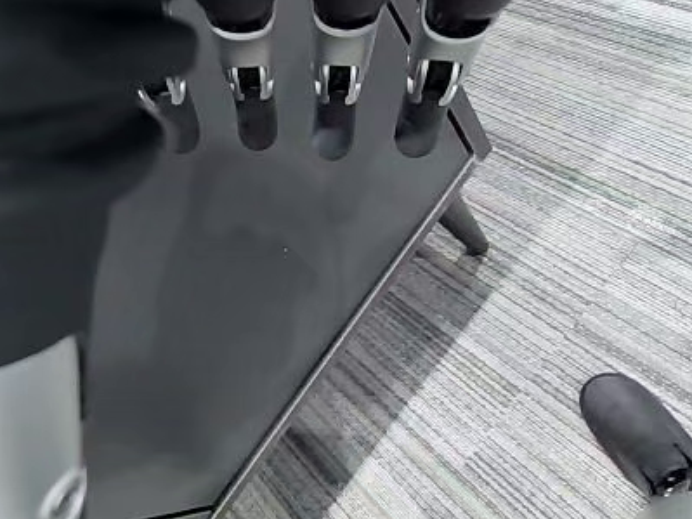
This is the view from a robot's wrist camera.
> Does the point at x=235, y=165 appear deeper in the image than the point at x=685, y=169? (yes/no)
no
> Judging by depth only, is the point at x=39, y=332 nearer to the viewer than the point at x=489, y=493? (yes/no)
yes
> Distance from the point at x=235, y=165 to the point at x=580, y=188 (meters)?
0.497
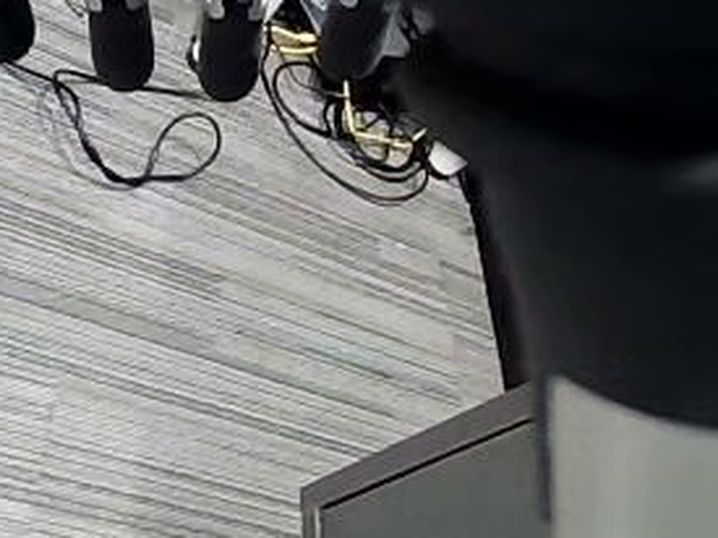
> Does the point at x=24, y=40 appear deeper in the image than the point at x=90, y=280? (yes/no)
no
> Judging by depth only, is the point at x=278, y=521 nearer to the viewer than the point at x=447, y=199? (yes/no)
yes
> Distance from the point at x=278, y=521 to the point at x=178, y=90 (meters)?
0.444
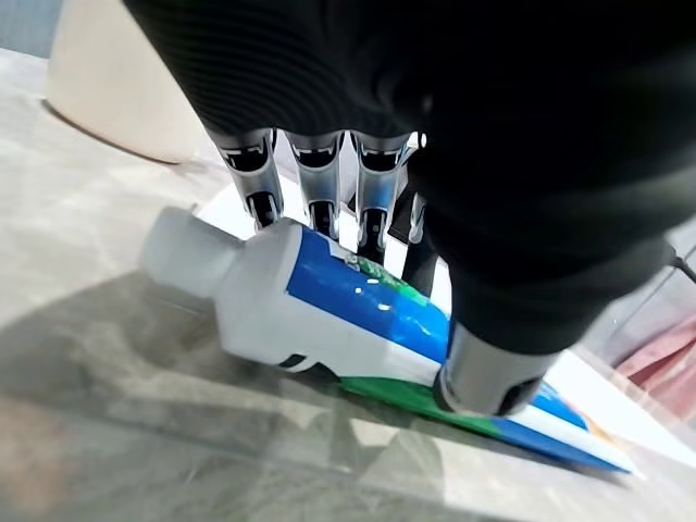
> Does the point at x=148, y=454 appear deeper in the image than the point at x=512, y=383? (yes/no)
no
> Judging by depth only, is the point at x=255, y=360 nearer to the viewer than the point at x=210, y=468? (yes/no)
no
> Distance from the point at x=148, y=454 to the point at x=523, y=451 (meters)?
0.162
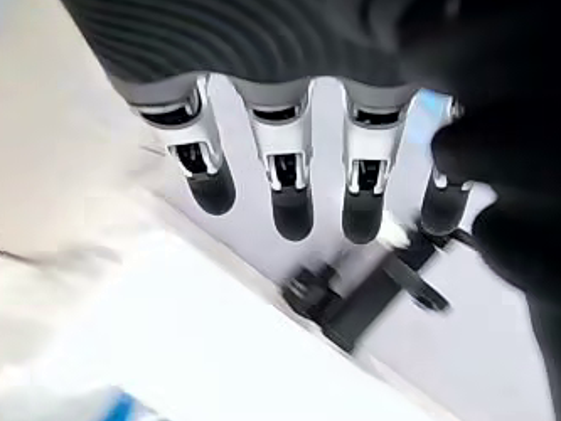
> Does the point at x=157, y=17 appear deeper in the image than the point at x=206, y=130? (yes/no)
no
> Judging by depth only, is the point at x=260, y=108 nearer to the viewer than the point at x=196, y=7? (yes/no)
no
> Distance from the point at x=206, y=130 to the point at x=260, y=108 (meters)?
0.022
